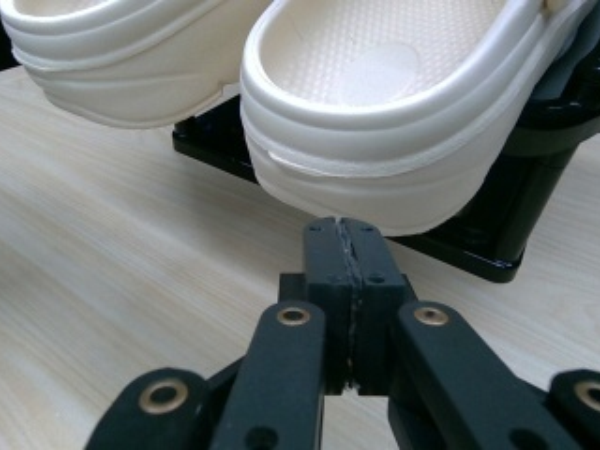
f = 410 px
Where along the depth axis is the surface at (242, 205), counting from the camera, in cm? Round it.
28

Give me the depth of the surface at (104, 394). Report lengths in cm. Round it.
18

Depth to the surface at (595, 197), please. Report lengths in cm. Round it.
30

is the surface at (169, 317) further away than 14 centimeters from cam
yes

